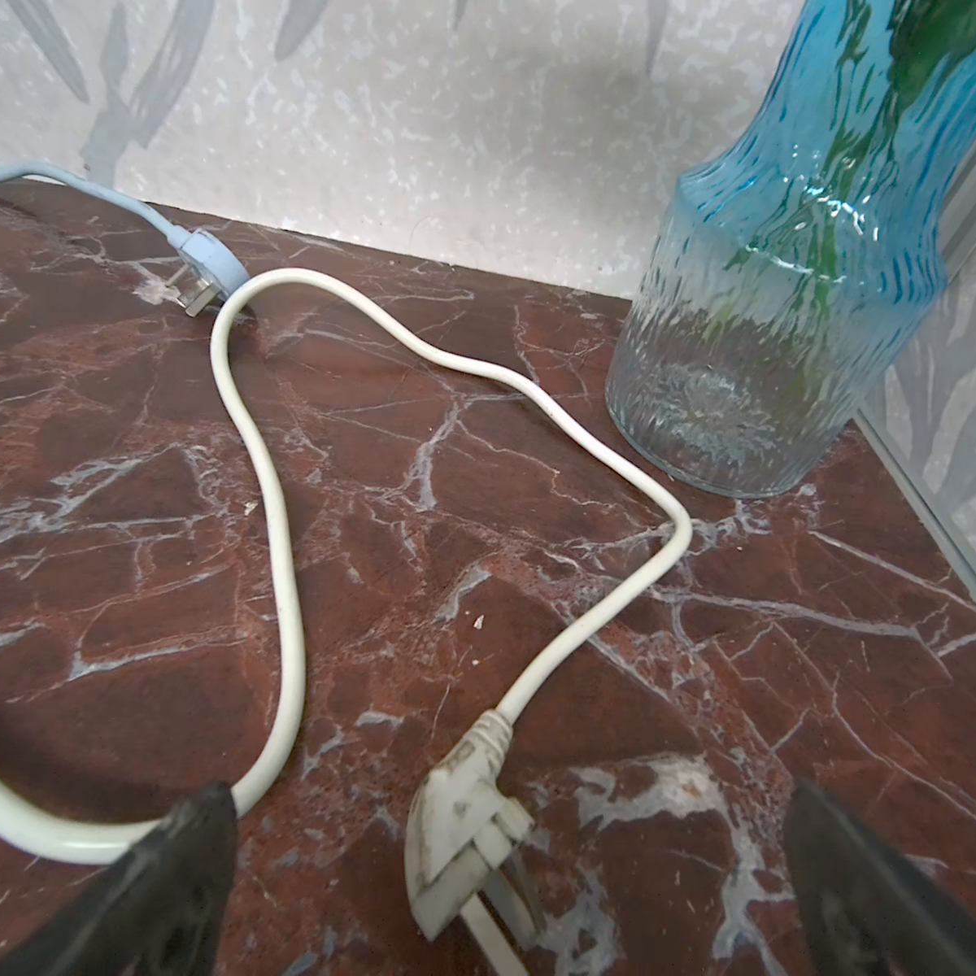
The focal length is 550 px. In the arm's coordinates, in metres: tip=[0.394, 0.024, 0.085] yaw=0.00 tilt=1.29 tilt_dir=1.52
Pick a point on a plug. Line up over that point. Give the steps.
Plug: pixel (468, 825)
Where the gripper would land: (475, 883)
Offset right in the picture ≈ -0.003 m
Offset up in the picture ≈ 0.013 m
Picture right, in the arm's axes = (cos(yaw), sin(yaw)) = (cos(0.00), sin(0.00)) = (1.000, 0.000)
Picture up, in the arm's axes = (-sin(yaw), cos(yaw)) = (0.000, 1.000)
Move = offset right · picture right + offset up · picture up = -0.003 · (1.000, 0.000) + 0.013 · (0.000, 1.000) = (-0.003, 0.013) m
Goal = tip + move = (0.394, 0.024) + (-0.003, 0.013) = (0.391, 0.037) m
Distance to move = √((-0.003)² + 0.013²) = 0.013 m
Lined up before the move (within 0.02 m)? 0.013 < 0.02, so yes
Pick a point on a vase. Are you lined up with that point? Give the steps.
Vase: pixel (793, 282)
Where the gripper would land: (475, 883)
Offset right in the picture ≈ 0.109 m
Offset up in the picture ≈ 0.179 m
Picture right, in the arm's axes = (cos(yaw), sin(yaw)) = (cos(0.00), sin(0.00)) = (1.000, 0.000)
Picture up, in the arm's axes = (-sin(yaw), cos(yaw)) = (0.000, 1.000)
Move = offset right · picture right + offset up · picture up = 0.109 · (1.000, 0.000) + 0.179 · (0.000, 1.000) = (0.109, 0.179) m
Goal = tip + move = (0.394, 0.024) + (0.109, 0.179) = (0.503, 0.203) m
Distance to move = √(0.109² + 0.179²) = 0.210 m
Lined up (within 0.02 m)? 0.210 ≥ 0.02, so no
